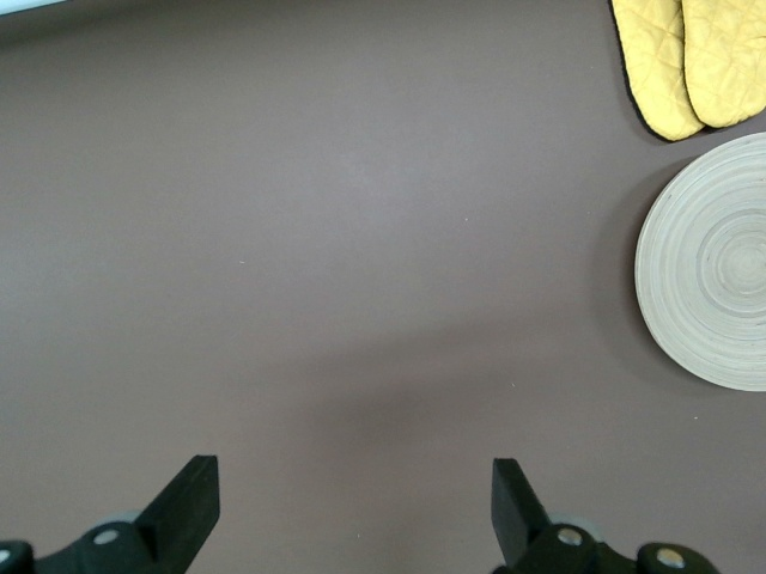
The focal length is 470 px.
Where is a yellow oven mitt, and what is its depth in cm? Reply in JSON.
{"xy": [650, 24], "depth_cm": 52.8}
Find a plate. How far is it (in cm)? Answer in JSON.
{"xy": [700, 254], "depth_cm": 54.2}
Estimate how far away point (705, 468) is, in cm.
58.6
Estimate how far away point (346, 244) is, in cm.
56.6
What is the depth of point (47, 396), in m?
0.596
